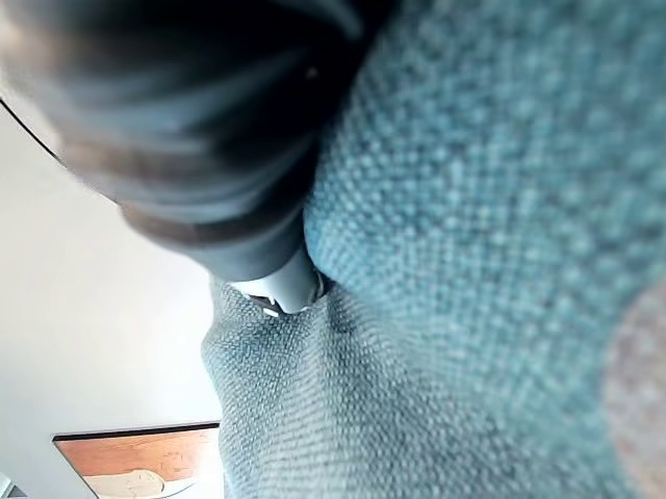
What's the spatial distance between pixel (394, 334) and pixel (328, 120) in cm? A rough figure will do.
6
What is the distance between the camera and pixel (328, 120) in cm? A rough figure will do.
6
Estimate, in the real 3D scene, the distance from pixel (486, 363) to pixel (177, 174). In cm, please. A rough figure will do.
7
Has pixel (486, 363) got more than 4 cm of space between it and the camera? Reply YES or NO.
YES
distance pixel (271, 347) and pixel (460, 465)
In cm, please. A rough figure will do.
6
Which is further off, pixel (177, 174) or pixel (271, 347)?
pixel (271, 347)
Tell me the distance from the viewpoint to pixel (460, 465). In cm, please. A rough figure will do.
7
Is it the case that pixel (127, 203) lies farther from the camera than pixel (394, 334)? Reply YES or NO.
NO
